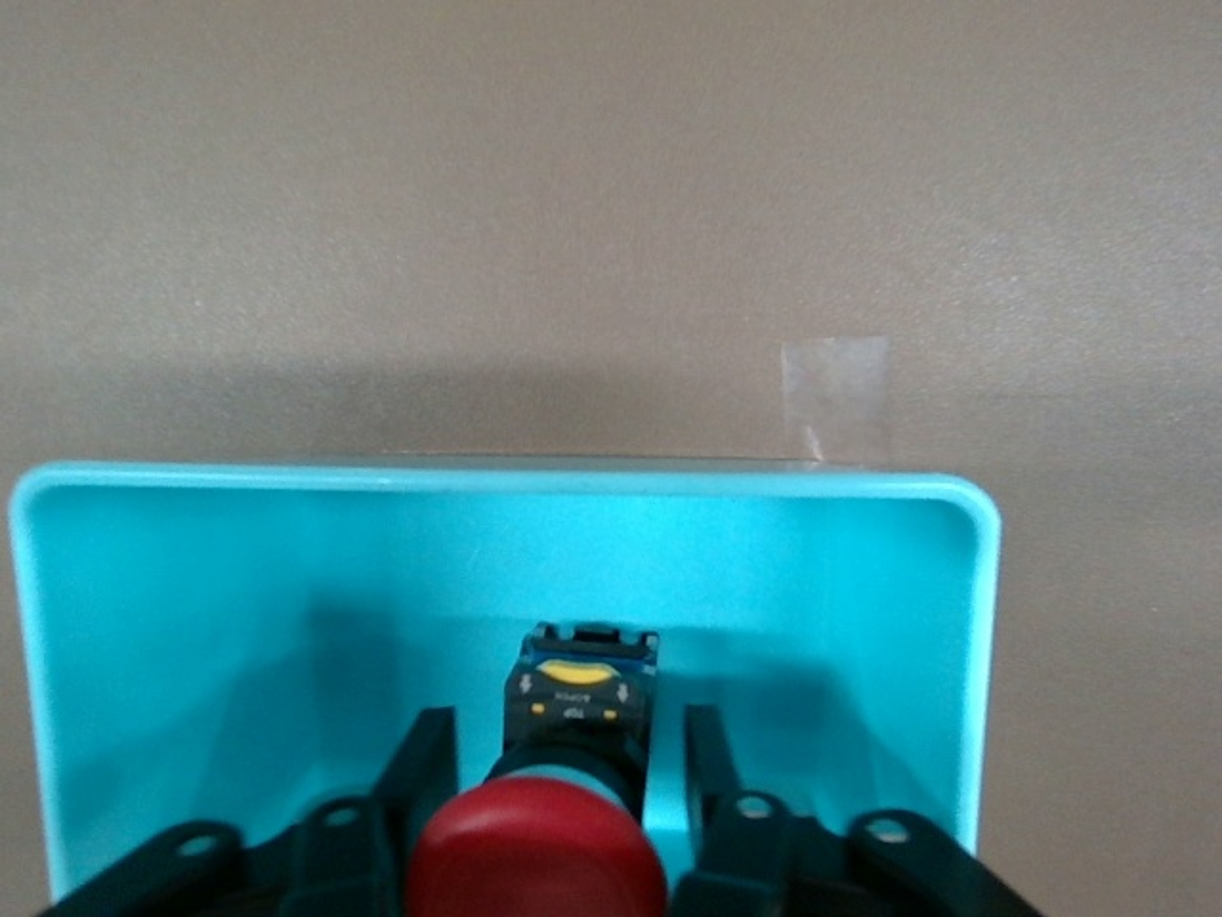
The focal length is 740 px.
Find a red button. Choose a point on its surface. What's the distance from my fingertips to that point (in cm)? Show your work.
Where the fingertips would meet: at (570, 746), depth ≈ 16.4 cm
Red button: at (520, 845), depth ≈ 10.2 cm
Forward = object depth - fingertip depth = 10.2 - 16.4 = -6.2 cm
Right of the fingertips ≈ -0.3 cm
Down from the fingertips ≈ -1.0 cm
Straight-line distance = √(forward² + right² + down²) = √((-6.2)² + (-0.3)² + (-1.0)²) = 6.3 cm
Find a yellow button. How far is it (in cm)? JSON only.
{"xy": [569, 673], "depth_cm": 14.1}
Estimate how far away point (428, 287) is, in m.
0.173
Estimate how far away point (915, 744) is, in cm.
12.3
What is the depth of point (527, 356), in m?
0.174
